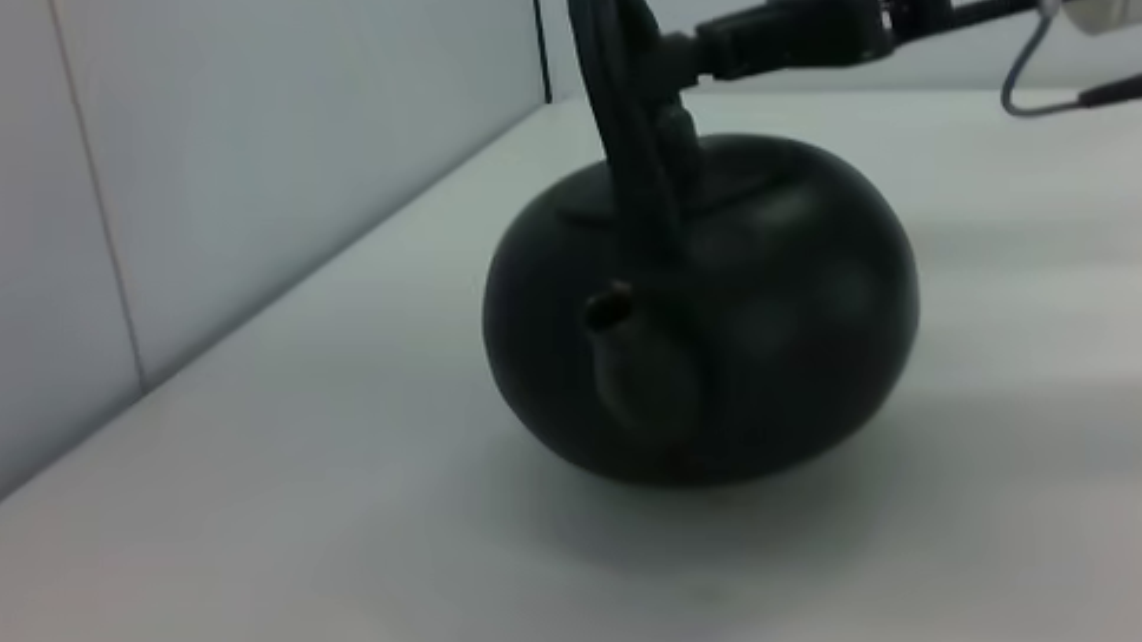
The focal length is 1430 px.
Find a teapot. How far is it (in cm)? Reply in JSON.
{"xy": [699, 322], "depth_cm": 40.1}
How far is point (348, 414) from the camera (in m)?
0.556
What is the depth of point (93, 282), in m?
0.585
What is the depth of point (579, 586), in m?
0.426
